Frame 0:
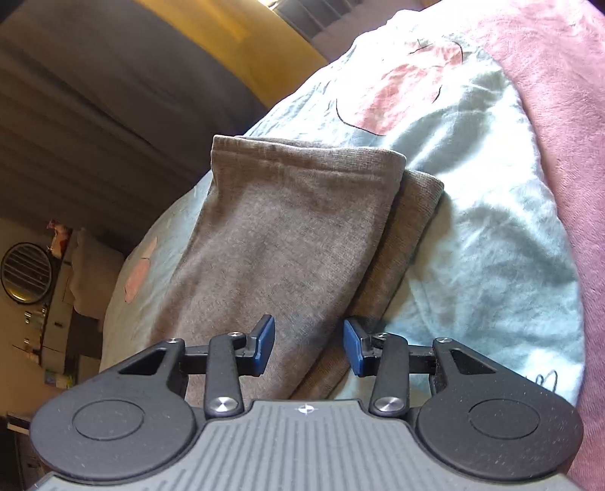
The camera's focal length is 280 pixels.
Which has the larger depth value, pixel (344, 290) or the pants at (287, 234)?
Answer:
The pants at (287, 234)
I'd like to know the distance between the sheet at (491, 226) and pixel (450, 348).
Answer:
Approx. 7.5 cm
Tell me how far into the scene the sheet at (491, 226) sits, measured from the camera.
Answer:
Approx. 12.1 cm
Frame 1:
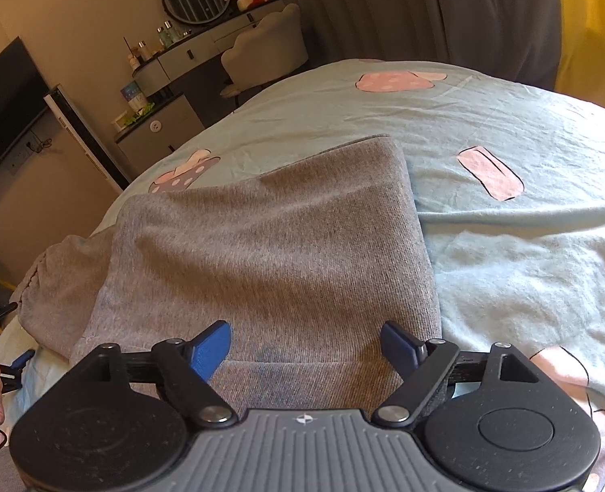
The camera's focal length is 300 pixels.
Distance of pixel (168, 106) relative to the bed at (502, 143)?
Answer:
Approx. 143.8 cm
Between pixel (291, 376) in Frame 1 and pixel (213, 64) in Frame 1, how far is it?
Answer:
Approx. 161.4 cm
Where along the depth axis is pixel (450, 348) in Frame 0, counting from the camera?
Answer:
Approx. 8.2 cm
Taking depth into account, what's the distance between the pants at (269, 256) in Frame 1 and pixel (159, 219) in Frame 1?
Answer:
Approx. 13.4 cm
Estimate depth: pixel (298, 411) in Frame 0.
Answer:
Approx. 5.6 cm
